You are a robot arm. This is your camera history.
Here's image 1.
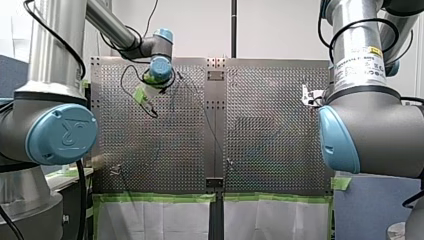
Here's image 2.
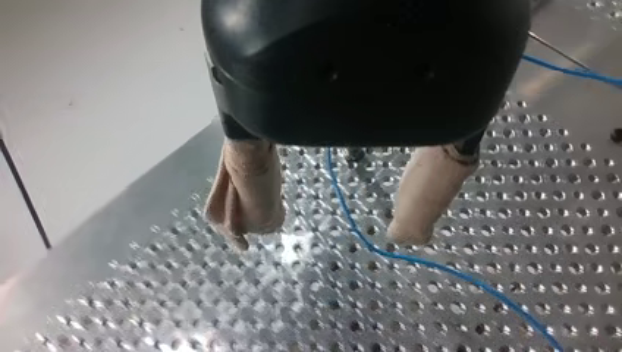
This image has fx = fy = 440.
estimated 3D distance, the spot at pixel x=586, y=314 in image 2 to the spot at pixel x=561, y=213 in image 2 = 3.0 inches
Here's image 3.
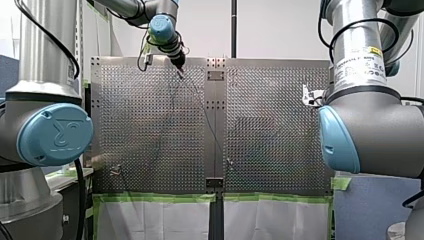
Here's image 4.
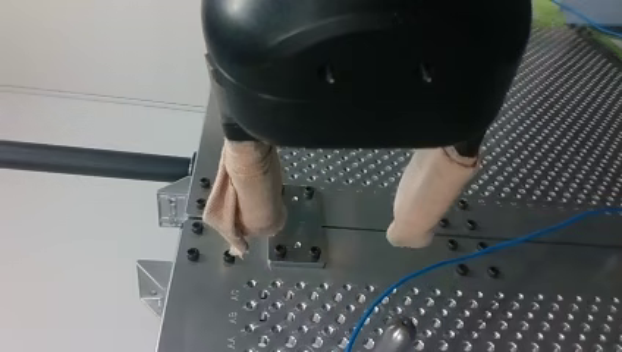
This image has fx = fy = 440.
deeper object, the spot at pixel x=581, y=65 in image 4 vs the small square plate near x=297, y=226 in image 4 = the spot at pixel x=581, y=65 in image 4
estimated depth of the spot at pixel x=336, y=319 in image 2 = 12.4 inches
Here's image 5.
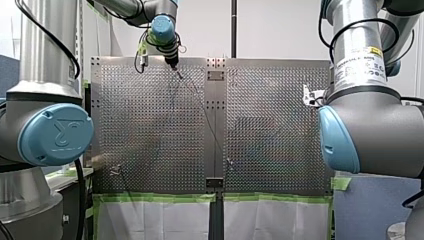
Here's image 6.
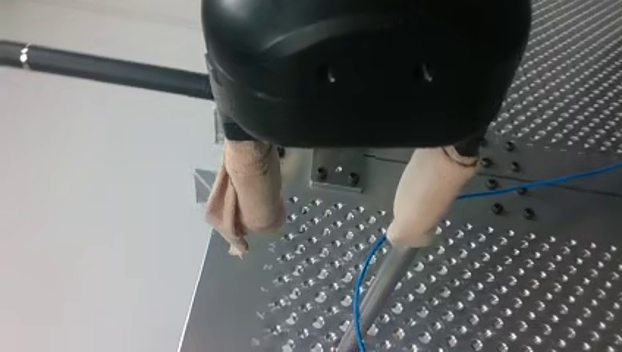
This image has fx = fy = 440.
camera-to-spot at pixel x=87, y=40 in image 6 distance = 23.1 inches
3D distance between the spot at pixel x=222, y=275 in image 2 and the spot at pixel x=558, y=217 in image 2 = 10.0 inches
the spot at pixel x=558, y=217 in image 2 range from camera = 13.1 inches
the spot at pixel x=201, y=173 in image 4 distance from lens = 17.7 inches
